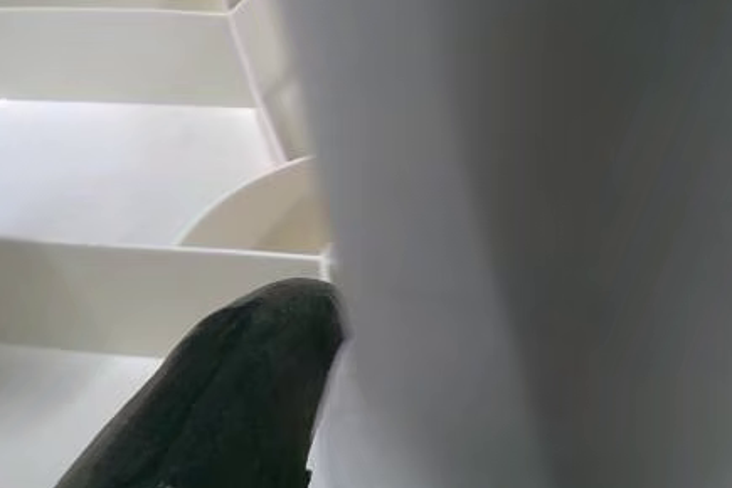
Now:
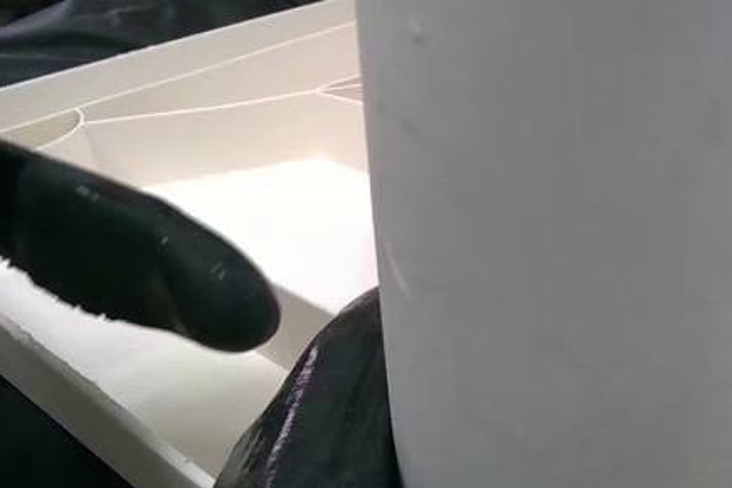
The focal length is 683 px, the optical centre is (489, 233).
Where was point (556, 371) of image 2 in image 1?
out of view
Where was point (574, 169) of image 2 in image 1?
out of view
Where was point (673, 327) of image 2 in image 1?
out of view
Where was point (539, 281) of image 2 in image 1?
out of view
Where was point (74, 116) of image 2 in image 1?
out of view
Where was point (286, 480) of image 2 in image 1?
on the gripper
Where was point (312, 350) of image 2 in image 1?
on the gripper
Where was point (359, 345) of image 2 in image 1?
on the gripper
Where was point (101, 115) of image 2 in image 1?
out of view
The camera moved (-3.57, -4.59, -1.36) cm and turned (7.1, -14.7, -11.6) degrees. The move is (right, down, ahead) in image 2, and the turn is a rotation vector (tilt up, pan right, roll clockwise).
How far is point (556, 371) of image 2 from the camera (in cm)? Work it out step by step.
Match in image 1: out of view, so can't triangulate
Depth ≈ 5.2 cm
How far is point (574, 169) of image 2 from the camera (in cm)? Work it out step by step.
Match in image 1: out of view, so can't triangulate
Depth ≈ 5.0 cm
